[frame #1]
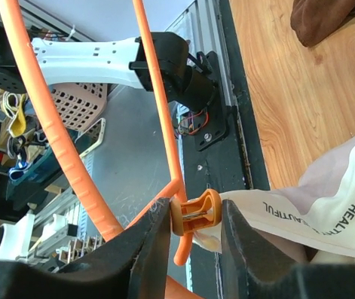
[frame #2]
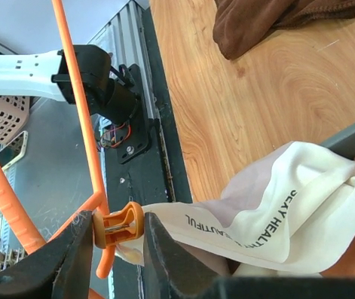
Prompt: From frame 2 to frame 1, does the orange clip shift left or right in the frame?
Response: Right.

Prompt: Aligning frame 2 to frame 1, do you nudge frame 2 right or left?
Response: Right.

